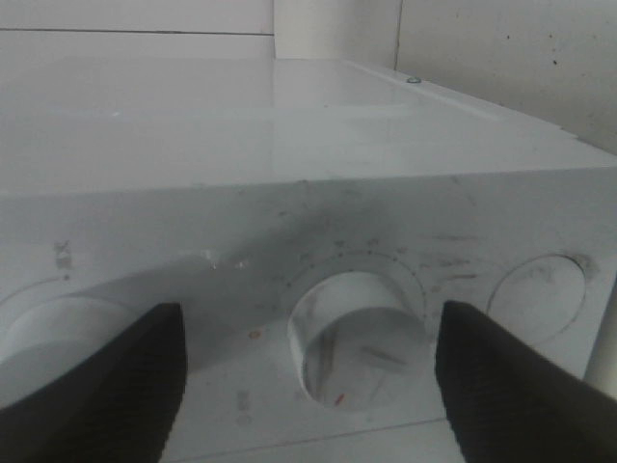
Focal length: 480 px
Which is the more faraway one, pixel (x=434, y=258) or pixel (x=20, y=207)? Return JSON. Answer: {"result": "pixel (x=434, y=258)"}
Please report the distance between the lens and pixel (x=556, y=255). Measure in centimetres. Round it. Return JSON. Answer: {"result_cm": 15}
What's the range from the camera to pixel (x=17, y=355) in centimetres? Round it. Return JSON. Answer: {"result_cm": 11}
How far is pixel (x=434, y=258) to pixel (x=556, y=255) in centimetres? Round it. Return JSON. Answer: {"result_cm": 4}
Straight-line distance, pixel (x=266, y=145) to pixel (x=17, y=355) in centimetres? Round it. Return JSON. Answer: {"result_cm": 9}
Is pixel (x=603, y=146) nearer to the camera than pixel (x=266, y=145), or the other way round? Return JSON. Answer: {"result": "pixel (x=266, y=145)"}
